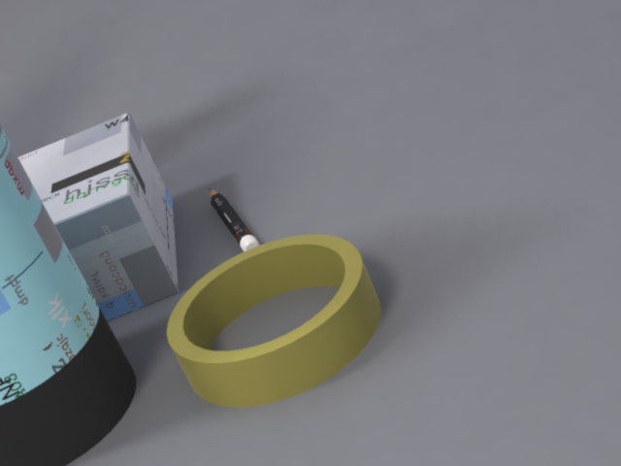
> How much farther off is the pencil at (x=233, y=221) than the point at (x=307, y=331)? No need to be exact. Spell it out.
one hundred forty-six millimetres
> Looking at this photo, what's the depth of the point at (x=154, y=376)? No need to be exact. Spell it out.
five hundred seventy-nine millimetres
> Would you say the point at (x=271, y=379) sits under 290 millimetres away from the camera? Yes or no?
no
